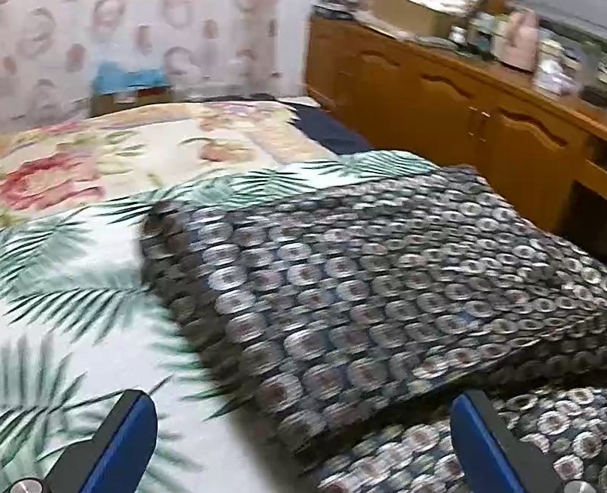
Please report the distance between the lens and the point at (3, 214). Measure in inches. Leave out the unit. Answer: 31.9
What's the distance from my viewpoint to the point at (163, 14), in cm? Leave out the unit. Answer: 177.7
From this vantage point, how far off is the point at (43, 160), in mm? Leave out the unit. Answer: 1027
